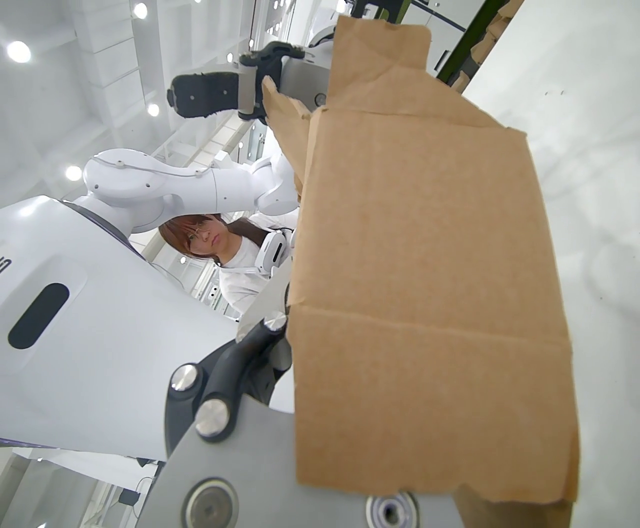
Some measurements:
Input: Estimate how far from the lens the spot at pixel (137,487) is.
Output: The spot at pixel (137,487) sits about 311.8 cm away.
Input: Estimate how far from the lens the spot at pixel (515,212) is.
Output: The spot at pixel (515,212) sits about 6.9 cm away.
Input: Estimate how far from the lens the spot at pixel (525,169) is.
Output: The spot at pixel (525,169) sits about 7.5 cm away.
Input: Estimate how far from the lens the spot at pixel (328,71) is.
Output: The spot at pixel (328,71) sits about 14.1 cm away.
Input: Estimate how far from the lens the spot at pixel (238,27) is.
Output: The spot at pixel (238,27) sits about 489.7 cm away.
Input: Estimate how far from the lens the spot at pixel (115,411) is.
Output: The spot at pixel (115,411) sits about 24.5 cm away.
